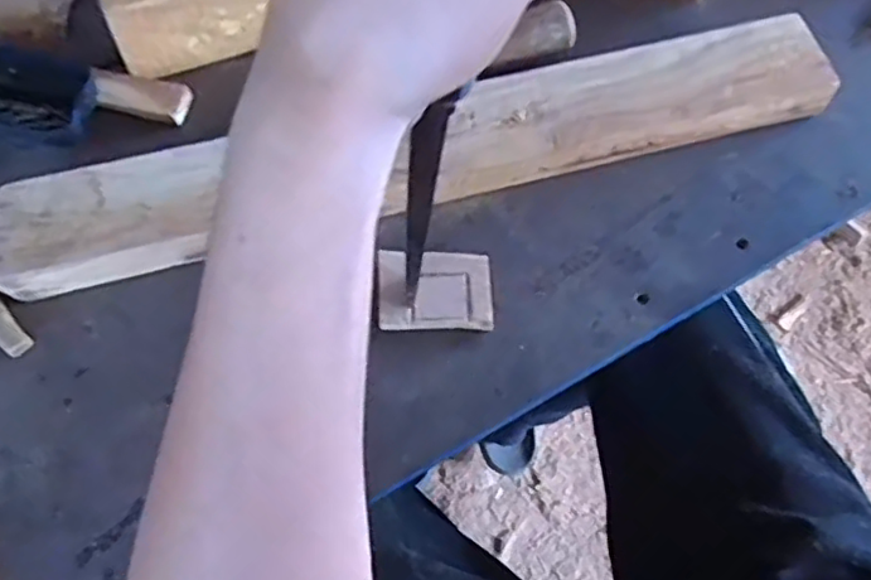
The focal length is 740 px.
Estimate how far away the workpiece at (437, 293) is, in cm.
40.2
